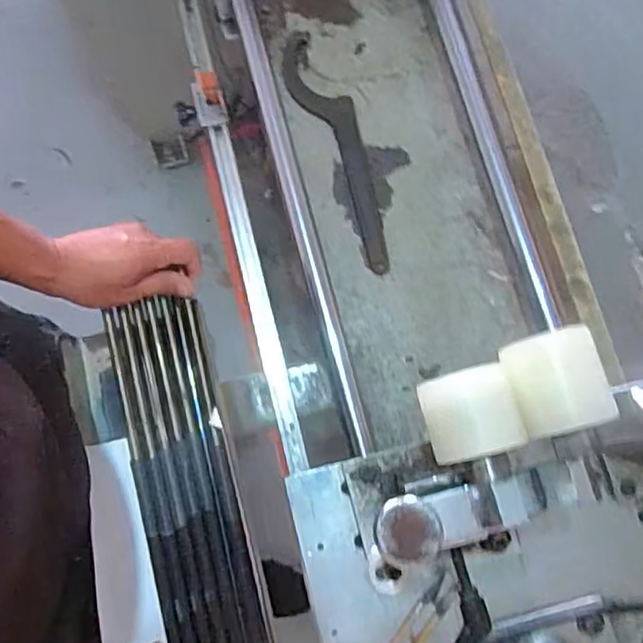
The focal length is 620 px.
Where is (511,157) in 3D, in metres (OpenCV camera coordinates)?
(0.232, -0.200, 0.758)

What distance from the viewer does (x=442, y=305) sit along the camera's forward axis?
0.72m

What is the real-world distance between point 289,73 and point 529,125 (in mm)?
303

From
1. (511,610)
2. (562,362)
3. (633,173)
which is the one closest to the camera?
(562,362)

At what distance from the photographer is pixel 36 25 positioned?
5.084ft

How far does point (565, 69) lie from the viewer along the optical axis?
5.066ft

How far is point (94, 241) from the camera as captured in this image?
22.08 inches

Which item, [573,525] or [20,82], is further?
[20,82]

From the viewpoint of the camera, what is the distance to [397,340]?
71.1cm

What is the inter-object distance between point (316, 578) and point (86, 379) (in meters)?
0.30

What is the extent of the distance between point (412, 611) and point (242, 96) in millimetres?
1100

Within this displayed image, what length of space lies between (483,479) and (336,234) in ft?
1.25

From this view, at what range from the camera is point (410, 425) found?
0.70 metres

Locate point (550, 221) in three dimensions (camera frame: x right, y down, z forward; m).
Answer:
(0.275, -0.119, 0.746)

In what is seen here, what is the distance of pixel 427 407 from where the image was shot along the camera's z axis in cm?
45.6

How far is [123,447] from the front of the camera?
2.032 feet

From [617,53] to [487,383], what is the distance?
1475 mm

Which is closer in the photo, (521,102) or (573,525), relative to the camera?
(573,525)

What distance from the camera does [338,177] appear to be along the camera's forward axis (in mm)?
763

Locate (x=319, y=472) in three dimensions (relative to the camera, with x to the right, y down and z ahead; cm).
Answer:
(-0.2, 14.7, 60.7)

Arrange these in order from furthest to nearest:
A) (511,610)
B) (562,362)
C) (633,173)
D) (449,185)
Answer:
(633,173)
(449,185)
(511,610)
(562,362)

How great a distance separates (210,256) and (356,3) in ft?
2.43

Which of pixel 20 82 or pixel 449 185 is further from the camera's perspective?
pixel 20 82
